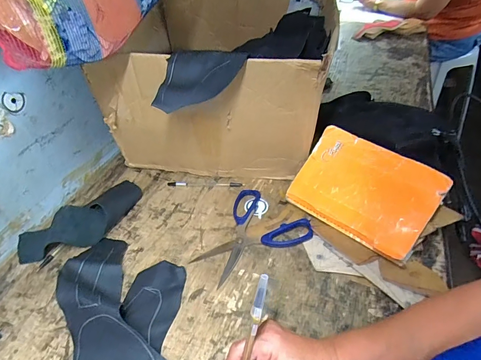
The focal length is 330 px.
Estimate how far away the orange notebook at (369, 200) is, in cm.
49.1
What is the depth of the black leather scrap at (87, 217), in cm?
53.9
